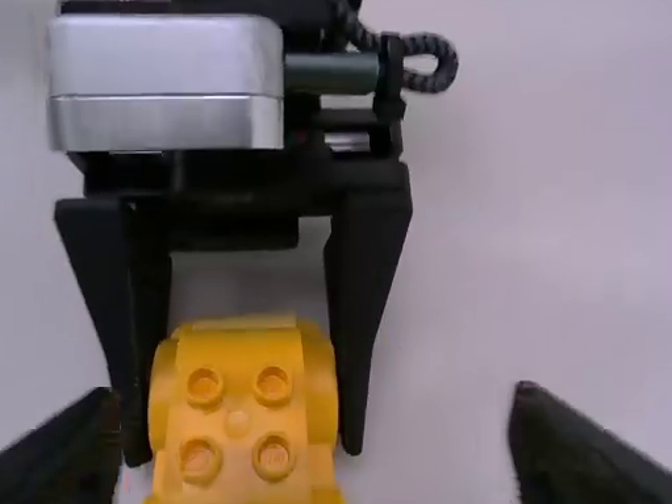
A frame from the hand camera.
Query: For alignment with the yellow block at (243, 403), what lateral step should the arm take?
Result: Left: 17 millimeters
Query: Tell me whether the jaws would still fall short of the yellow block at (243, 403) once pushed 60 millimeters along their axis.
Result: No
